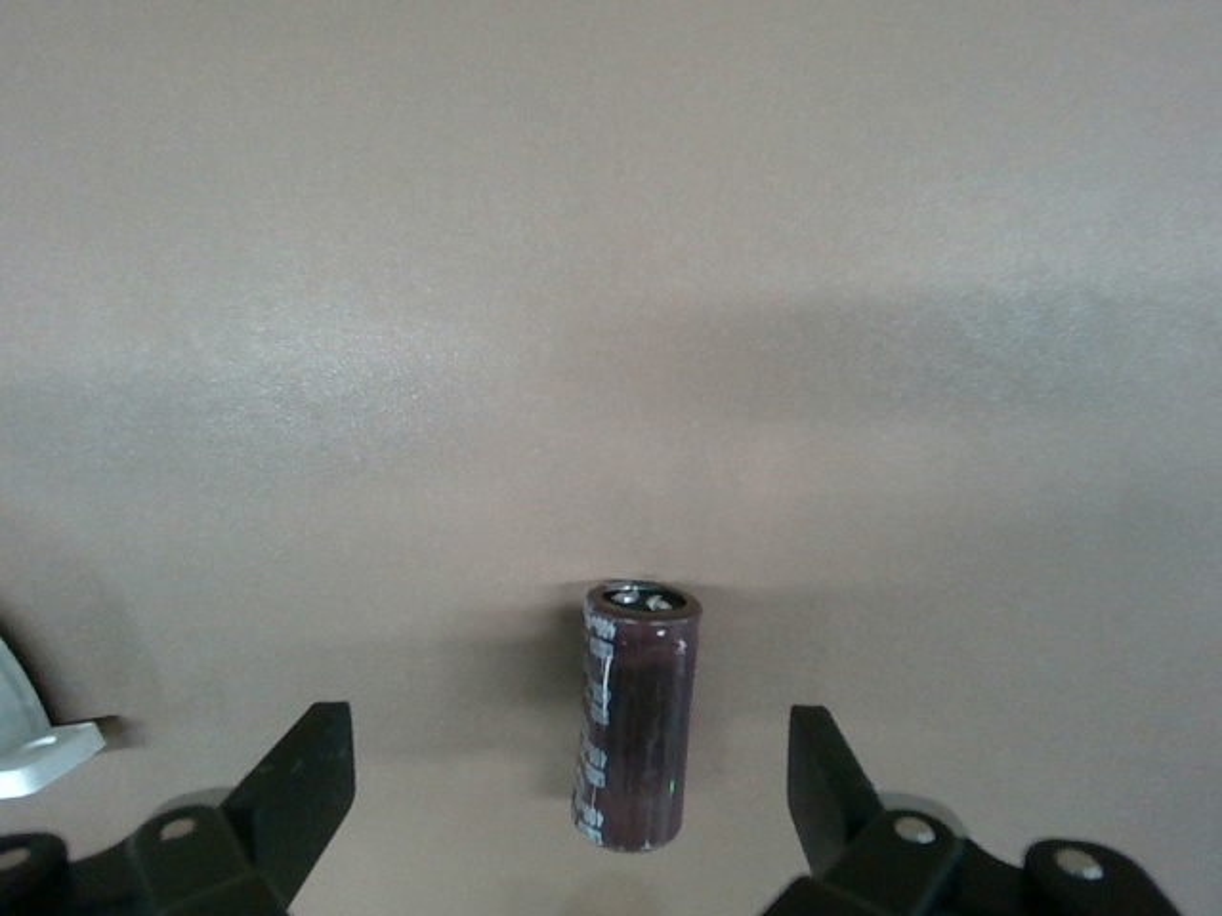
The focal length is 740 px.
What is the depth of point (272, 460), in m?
0.201
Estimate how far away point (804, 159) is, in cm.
18.5
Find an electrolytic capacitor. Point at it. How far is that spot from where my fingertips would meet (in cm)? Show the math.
Where the fingertips would meet: at (570, 745), depth ≈ 16.4 cm
Electrolytic capacitor: at (636, 716), depth ≈ 17.7 cm
Ahead = object depth - fingertip depth = 17.7 - 16.4 = 1.3 cm
Right of the fingertips ≈ 1.5 cm
Down from the fingertips ≈ -0.2 cm
Distance = √(ahead² + right² + down²) = √(1.3² + 1.5² + (-0.2)²) = 2.0 cm
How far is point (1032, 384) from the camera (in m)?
0.191
